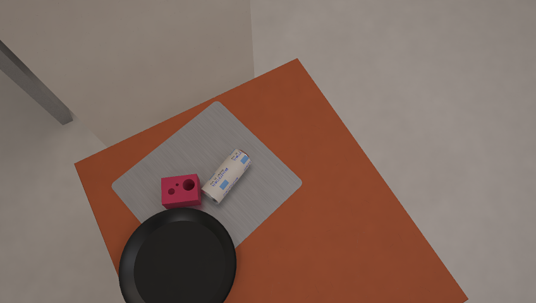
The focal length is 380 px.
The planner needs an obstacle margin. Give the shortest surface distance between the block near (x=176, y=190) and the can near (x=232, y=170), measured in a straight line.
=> 0.5 cm
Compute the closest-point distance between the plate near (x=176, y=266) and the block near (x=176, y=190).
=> 0.6 cm
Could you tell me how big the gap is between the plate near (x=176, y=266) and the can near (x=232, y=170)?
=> 2.8 cm
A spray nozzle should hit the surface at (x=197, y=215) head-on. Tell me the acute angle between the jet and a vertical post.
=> 34°
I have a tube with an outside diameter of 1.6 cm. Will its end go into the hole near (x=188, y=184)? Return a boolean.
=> true
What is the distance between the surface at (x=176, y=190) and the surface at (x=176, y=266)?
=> 16.8 cm
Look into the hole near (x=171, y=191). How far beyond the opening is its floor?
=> 1.2 cm
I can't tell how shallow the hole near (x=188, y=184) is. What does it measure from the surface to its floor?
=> 4.1 cm
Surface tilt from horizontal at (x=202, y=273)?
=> 0°
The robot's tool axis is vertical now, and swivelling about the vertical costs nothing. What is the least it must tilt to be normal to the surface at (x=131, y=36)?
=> 90°
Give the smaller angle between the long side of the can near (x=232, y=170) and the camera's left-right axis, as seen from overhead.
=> 54°
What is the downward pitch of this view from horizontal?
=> 68°
